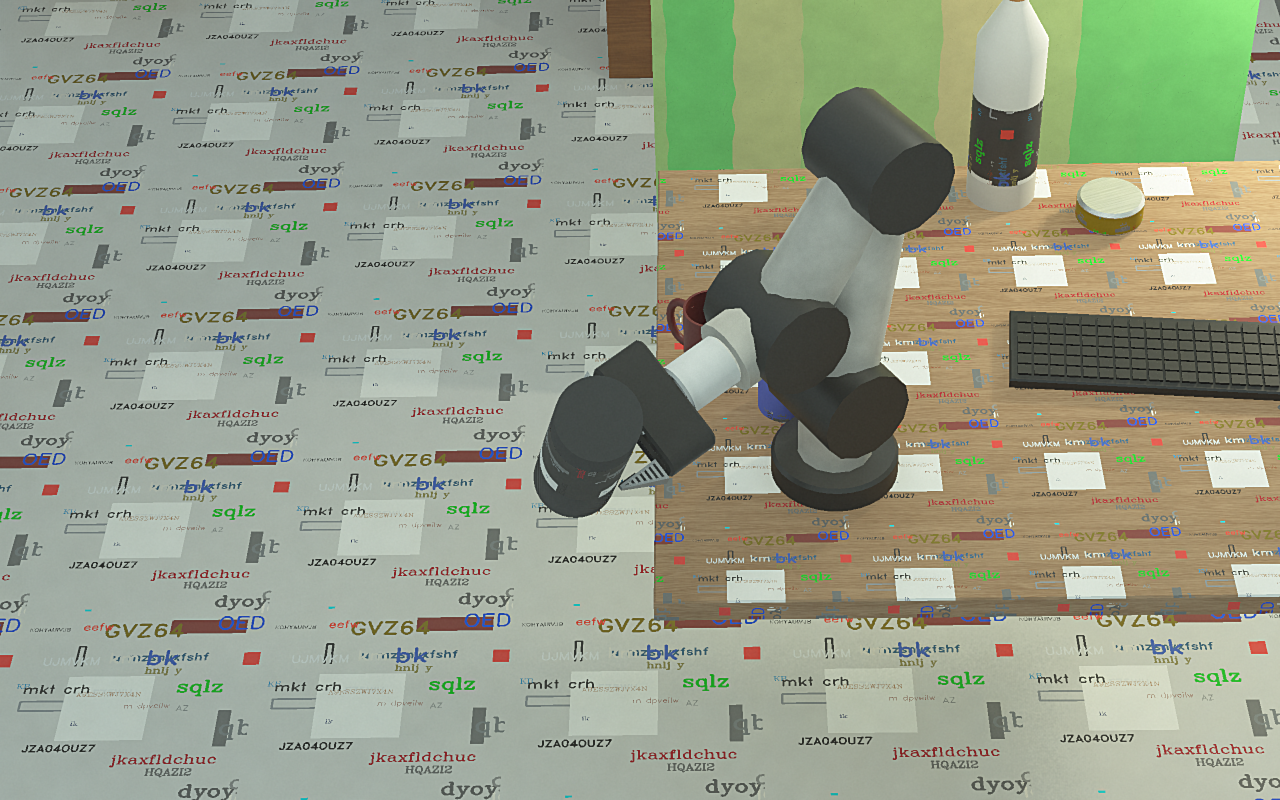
Work out how far pixel (88, 6) is from the camera's viewpoint. Round it.
4.8 meters

Say which is nearer to the lens: the can at (1109, 206) or the bottle at (587, 445).
the bottle

The keyboard at (1144, 355) is how far from the camera? Round it.
2.9 meters

What's the distance to pixel (99, 254) from the camera position? Round it.
4.2 meters

Compute the depth of pixel (761, 314) in camera coordinates. Round it.
2.6 meters

